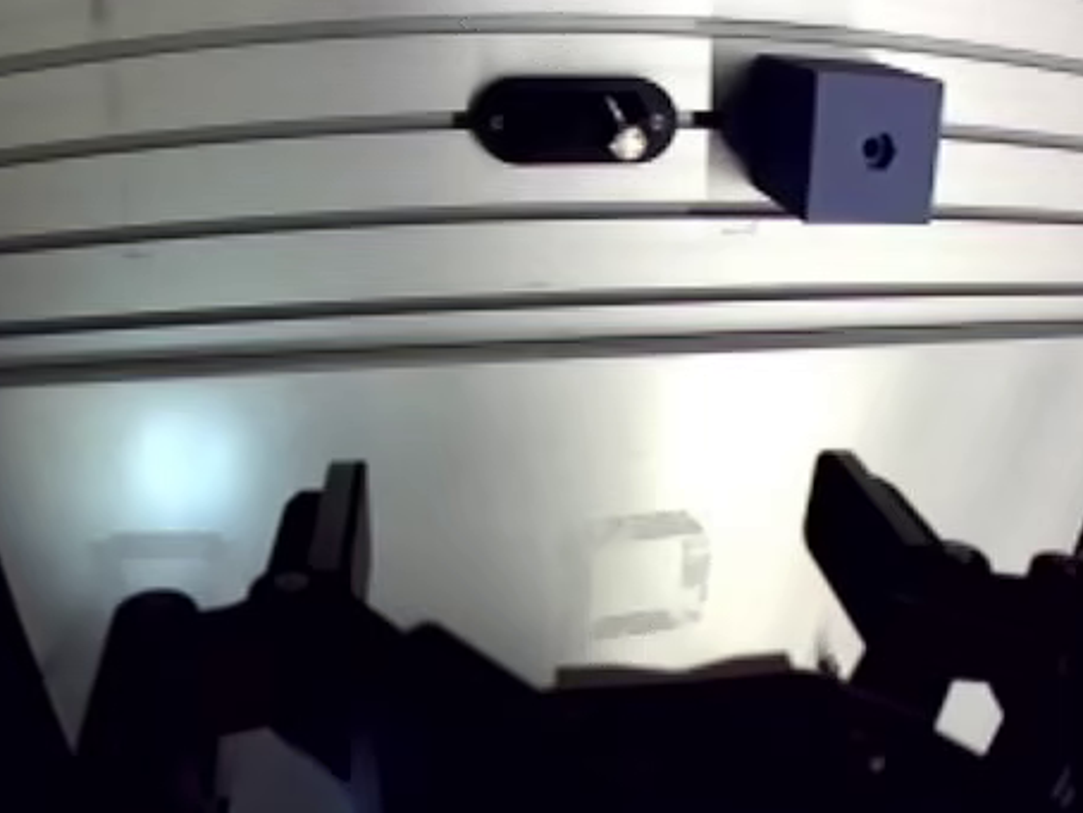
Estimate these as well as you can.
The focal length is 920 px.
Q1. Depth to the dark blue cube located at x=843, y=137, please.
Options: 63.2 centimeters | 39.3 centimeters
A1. 39.3 centimeters

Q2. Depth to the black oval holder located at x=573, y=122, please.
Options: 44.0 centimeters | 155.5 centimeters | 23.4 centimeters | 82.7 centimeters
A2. 44.0 centimeters

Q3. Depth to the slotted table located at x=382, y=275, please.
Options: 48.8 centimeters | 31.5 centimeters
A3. 48.8 centimeters

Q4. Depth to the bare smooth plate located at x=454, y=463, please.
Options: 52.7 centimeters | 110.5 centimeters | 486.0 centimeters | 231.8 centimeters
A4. 52.7 centimeters

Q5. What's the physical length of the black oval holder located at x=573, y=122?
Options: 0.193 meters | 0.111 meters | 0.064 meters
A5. 0.111 meters

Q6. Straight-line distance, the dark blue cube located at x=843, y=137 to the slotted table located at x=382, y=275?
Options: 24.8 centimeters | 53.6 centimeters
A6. 24.8 centimeters

